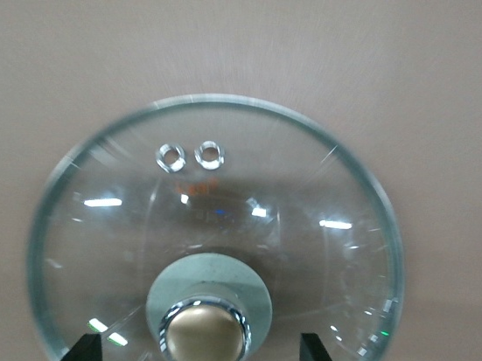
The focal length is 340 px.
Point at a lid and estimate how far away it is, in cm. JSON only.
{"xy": [213, 216], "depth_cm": 20.3}
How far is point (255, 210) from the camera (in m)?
0.20
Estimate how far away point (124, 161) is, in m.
0.20
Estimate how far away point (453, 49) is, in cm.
18.3
